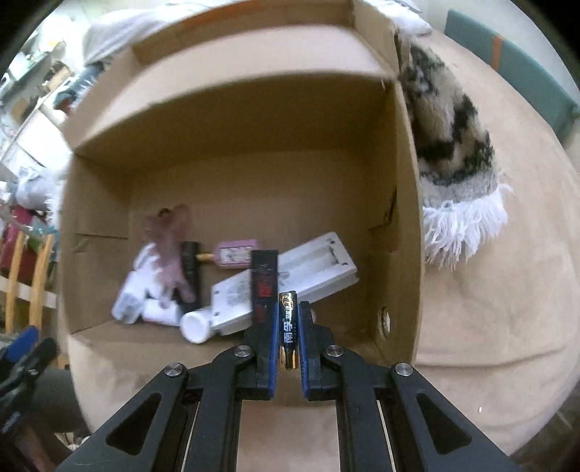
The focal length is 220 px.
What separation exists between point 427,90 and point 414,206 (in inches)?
6.15

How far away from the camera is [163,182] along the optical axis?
21.4cm

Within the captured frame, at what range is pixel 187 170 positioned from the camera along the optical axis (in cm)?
21.0

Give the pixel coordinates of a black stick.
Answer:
(264, 276)

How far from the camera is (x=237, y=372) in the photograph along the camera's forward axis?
0.069m

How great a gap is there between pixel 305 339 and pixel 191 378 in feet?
0.156

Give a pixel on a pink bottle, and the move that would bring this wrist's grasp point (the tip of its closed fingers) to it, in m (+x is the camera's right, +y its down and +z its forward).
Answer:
(233, 252), offset (-0.049, -0.036, 0.061)

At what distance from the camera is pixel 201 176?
8.18 inches

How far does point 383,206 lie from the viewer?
14.6 centimetres

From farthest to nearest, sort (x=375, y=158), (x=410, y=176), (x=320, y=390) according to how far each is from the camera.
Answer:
(x=375, y=158) → (x=410, y=176) → (x=320, y=390)

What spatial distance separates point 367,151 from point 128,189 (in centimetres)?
26.9

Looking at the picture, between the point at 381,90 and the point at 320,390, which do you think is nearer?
the point at 320,390

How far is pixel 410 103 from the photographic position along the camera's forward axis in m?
0.159

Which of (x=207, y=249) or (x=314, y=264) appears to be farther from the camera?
(x=207, y=249)

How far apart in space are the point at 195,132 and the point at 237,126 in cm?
3.6

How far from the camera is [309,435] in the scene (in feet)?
0.504

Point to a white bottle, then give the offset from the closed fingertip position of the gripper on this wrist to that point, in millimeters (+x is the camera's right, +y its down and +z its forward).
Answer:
[194, 323], offset (-77, 21, 33)

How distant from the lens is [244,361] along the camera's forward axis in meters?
0.072

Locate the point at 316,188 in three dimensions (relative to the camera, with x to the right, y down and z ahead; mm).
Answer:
(25, -57, 194)

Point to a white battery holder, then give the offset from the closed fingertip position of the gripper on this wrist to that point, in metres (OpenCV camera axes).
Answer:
(290, 283), offset (0.000, -0.013, 0.035)

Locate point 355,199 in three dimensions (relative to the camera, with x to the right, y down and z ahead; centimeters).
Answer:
(6.0, -4.7, 19.0)
